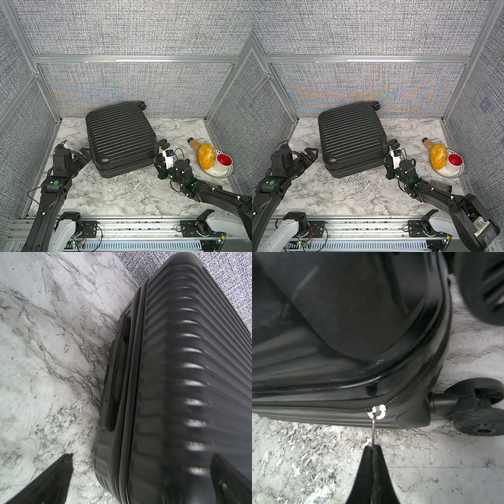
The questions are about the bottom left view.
The gripper's remaining advance to be level with the case @ <183, 383> is 2 inches.
To bring the tool in line with the case @ <183, 383>, nudge it right.
